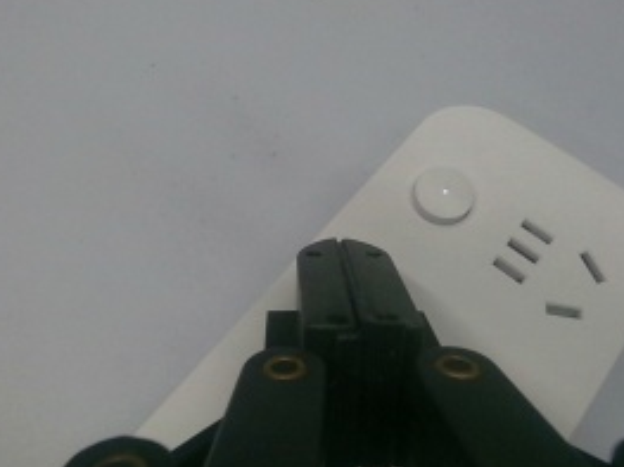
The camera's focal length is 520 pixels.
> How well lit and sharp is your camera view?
The view is rather dim and slightly soft, with muted colours.
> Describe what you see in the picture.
My black gripper, with its jaws closed, is over a white power strip that has a round button and socket slots, lying on a plain pale grey surface.
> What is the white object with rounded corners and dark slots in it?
It is a power strip with socket holes and a round button.
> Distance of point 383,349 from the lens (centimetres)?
7.4 cm
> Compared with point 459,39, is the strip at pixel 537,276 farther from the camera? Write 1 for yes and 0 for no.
0
